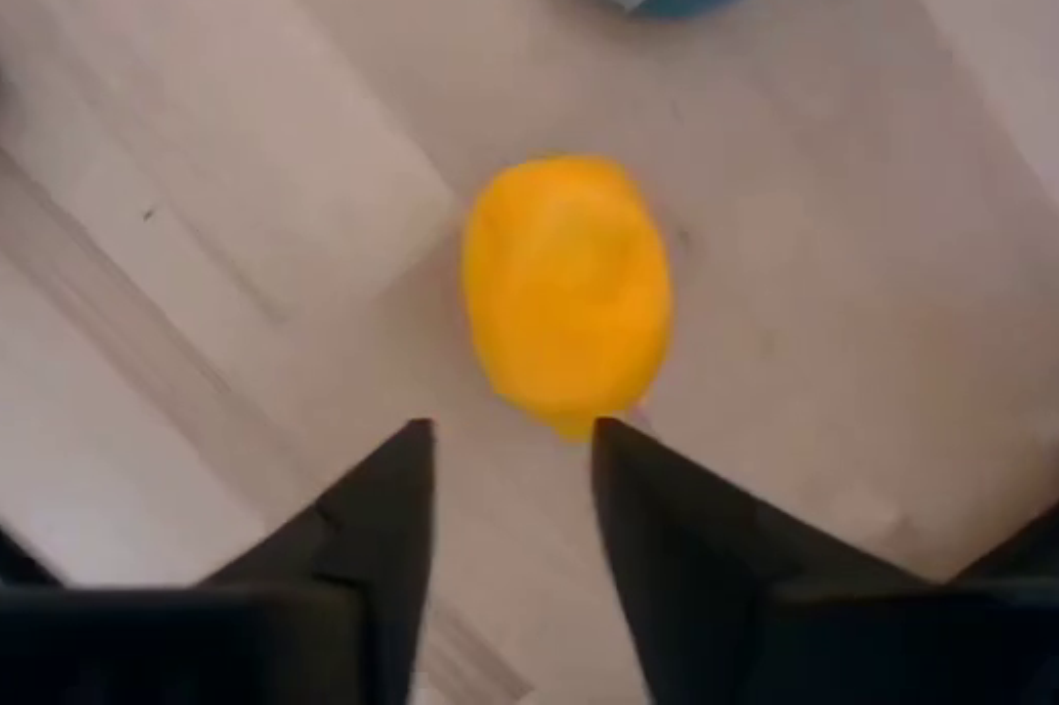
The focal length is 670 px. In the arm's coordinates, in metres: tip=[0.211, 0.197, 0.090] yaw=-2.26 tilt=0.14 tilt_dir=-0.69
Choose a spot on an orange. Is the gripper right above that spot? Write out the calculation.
Orange: pixel (564, 267)
Spot straight below the gripper: (500, 358)
Offset right in the image ≈ 0.015 m
Offset up in the image ≈ 0.023 m
Image right, in the arm's axes = (cos(yaw), sin(yaw)) = (cos(-2.26), sin(-2.26)) = (-0.636, -0.772)
Image up, in the arm's axes = (-sin(yaw), cos(yaw)) = (0.772, -0.636)
Move = offset right × image right + offset up × image up = 0.015 × (-0.636, -0.772) + 0.023 × (0.772, -0.636) = (0.008, -0.026) m
Target = tip + move = (0.211, 0.197) + (0.008, -0.026) = (0.219, 0.171) m
Distance to move = √(0.008² + (-0.026)²) = 0.027 m
Lined up (within 0.02 m)? 0.027 ≥ 0.02, so no
